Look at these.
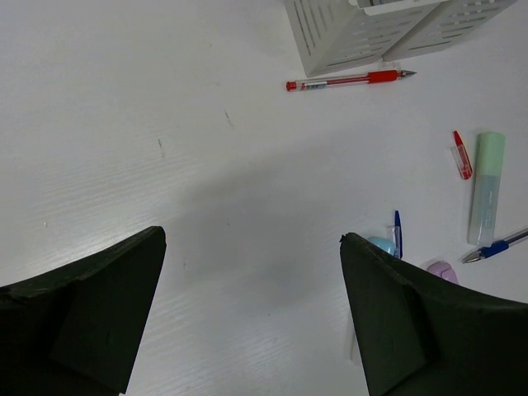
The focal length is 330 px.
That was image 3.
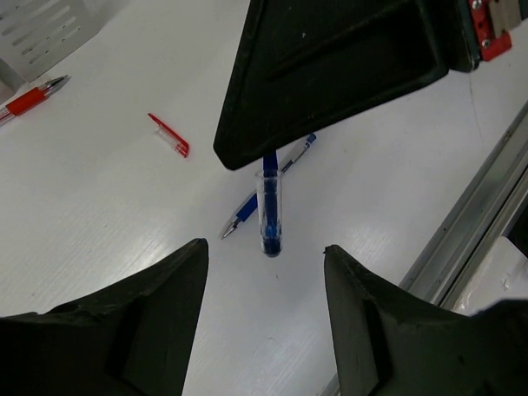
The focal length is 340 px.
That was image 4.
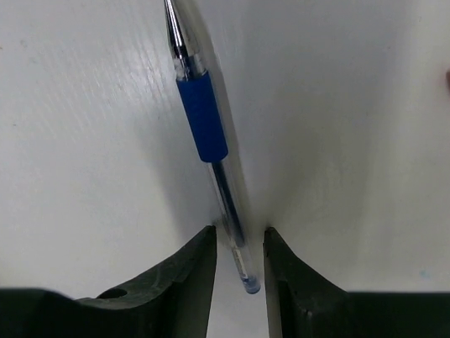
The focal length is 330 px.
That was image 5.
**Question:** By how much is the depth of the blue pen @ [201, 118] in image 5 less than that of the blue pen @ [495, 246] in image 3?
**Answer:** 228 millimetres

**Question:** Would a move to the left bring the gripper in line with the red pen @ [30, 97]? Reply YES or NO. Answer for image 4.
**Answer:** YES

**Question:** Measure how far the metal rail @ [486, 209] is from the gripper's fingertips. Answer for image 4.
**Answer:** about 356 millimetres

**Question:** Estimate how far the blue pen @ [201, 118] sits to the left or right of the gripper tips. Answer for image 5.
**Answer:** left by 10 millimetres

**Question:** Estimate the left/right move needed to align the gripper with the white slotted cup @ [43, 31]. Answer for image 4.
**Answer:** left by 176 millimetres

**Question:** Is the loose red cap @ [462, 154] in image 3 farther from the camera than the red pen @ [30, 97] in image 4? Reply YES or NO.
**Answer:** YES

